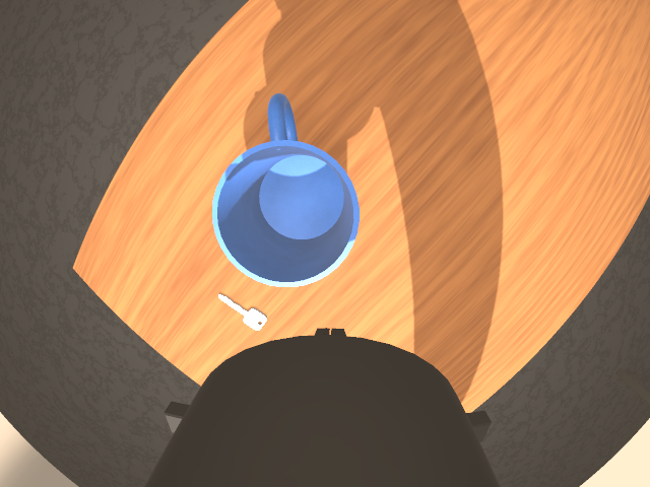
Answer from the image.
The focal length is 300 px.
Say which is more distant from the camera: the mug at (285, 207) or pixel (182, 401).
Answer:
pixel (182, 401)
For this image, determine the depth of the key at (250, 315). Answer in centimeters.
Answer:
28.5 cm
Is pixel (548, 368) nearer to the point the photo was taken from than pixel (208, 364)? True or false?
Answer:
false
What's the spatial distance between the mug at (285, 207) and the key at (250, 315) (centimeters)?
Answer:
11.1 cm
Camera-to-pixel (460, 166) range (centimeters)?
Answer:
25.2 cm
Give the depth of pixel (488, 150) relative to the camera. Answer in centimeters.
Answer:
24.7 cm
